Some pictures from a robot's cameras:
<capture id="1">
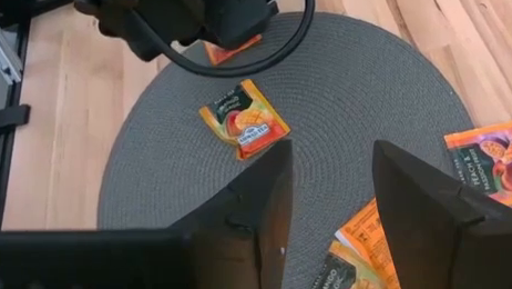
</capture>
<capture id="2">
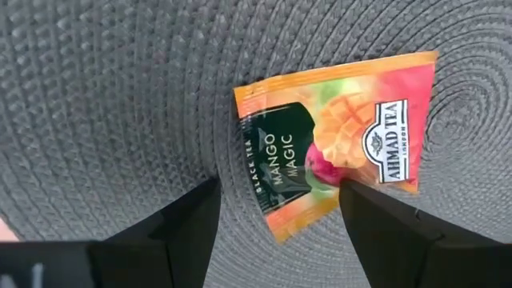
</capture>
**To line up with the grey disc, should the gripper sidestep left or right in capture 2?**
left

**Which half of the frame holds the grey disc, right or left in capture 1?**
right

